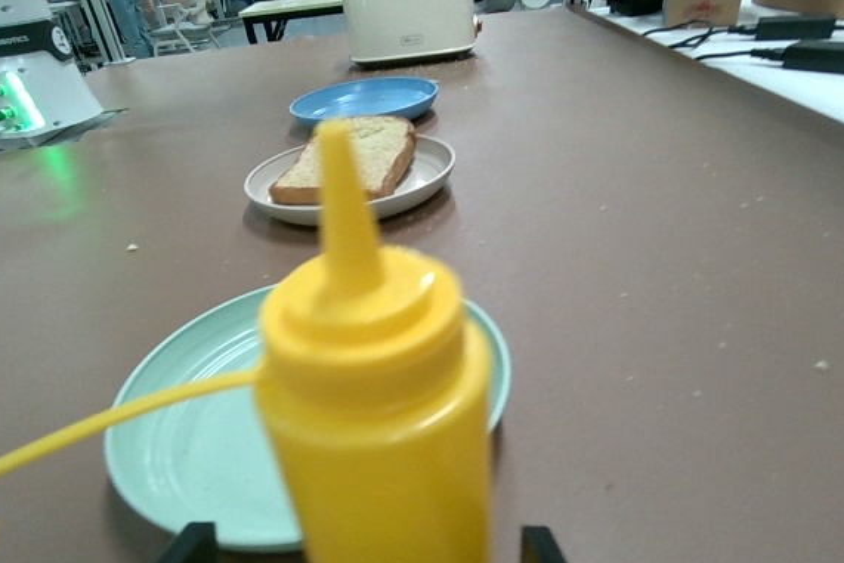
Which side border of the image, right or left, has less space between it and the mint-green plate seen at [195, 460]?
Answer: Left
Where should a highlight box go to cover the mint-green plate seen at [195, 460], left or right?
Answer: Left
